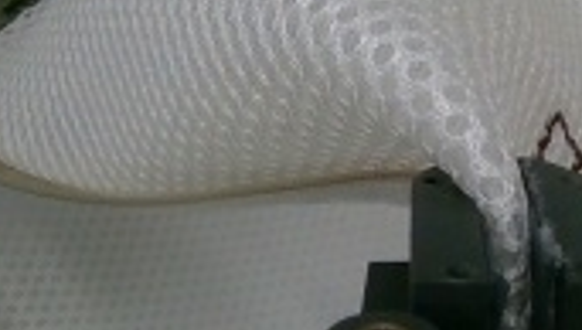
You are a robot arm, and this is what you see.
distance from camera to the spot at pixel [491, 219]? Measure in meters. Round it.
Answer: The spot at pixel [491, 219] sits about 0.09 m away.
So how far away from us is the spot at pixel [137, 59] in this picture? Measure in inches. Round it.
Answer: Maybe 6 in.
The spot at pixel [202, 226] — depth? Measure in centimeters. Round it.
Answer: Roughly 17 cm from the viewpoint.
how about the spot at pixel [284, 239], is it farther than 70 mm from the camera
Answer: Yes.
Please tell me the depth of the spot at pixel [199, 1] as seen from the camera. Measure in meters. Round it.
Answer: It's roughly 0.15 m from the lens.
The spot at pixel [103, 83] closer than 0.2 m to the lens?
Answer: Yes.
